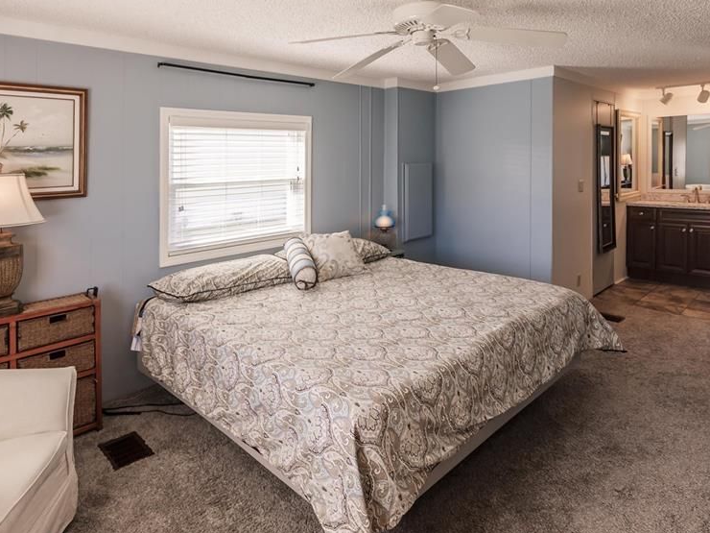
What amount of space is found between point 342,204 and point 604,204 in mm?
3145

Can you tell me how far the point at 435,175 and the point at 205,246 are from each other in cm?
270

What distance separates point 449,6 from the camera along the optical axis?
7.03 ft

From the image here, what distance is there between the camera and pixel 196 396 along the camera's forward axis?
2807mm

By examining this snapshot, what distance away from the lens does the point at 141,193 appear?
3563mm

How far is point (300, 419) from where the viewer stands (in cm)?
209

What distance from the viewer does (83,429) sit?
3084 mm

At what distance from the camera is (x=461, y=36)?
8.32ft

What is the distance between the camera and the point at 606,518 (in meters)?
2.20

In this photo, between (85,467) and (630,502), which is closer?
(630,502)

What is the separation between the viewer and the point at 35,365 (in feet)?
9.63

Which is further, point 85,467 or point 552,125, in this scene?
point 552,125

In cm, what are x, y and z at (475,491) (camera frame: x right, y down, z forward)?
(58, 107, 243)

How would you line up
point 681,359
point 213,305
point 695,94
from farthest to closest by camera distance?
point 695,94
point 681,359
point 213,305

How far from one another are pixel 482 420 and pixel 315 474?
86 cm

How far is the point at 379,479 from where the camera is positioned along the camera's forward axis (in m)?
1.85

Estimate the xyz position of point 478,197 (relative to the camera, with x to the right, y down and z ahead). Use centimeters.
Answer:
(130, -73, 518)

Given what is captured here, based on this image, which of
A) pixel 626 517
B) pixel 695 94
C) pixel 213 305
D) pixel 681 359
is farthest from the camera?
pixel 695 94

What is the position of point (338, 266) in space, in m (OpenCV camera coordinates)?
(-0.12, 0.00, 3.94)

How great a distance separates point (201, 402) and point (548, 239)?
3.42m

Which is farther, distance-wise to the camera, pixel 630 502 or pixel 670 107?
pixel 670 107

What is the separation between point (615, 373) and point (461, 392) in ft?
6.64

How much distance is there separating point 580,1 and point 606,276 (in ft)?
13.6
